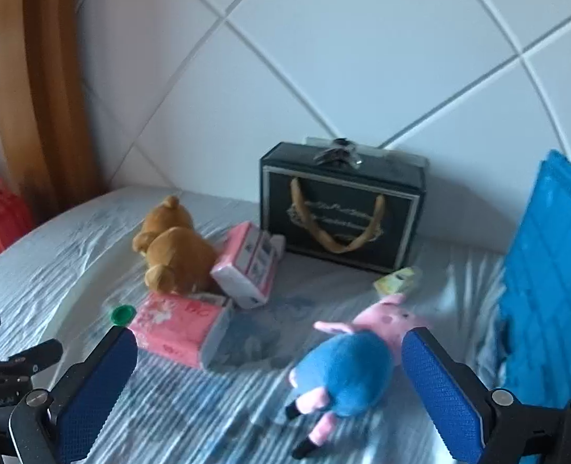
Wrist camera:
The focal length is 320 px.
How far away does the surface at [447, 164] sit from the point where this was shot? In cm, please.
56.7 cm, roughly.
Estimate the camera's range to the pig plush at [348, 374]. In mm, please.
Estimated at 305 mm.
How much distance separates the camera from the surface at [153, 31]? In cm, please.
It's roughly 58.2 cm from the lens.
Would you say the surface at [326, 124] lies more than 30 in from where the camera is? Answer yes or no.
no
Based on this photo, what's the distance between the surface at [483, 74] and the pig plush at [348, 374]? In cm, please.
Estimated: 54.8 cm.
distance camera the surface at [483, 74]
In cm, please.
Close to 45.4 cm.
